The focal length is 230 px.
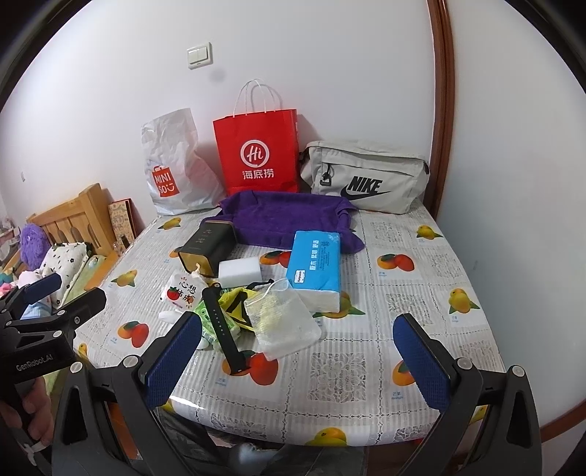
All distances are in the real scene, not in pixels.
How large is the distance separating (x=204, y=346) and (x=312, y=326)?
0.556 ft

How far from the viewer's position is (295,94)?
58.8 centimetres

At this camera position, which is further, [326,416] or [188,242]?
[188,242]

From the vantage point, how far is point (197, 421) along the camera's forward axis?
0.741ft

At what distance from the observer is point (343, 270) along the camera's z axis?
0.44m

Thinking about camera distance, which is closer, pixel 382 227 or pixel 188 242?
pixel 188 242

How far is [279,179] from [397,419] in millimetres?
641

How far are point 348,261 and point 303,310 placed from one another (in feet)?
0.58

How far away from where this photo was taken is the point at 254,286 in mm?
396

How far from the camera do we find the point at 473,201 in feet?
1.69

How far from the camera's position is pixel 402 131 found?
63.5cm

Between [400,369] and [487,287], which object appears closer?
[400,369]

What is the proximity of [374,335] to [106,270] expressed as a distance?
105.5 cm

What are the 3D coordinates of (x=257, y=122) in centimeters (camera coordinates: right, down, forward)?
(-11.1, -35.0, 54.5)

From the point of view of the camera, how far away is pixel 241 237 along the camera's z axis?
0.51m

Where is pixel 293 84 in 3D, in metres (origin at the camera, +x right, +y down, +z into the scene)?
(-0.015, -0.515, 0.567)

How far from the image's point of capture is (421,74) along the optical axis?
0.49m

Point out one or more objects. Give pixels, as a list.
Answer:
- mesh bag [282,322]
